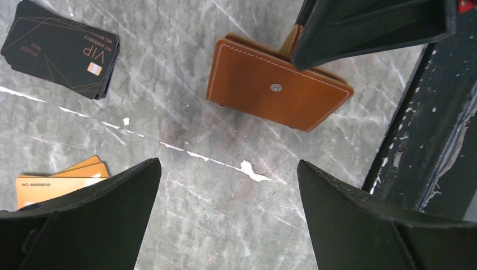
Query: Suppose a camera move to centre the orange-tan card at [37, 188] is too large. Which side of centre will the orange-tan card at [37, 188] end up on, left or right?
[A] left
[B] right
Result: [B]
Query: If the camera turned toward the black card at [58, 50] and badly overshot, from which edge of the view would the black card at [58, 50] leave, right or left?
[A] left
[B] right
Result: [B]
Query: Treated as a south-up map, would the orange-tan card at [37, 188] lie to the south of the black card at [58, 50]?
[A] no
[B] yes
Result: [A]
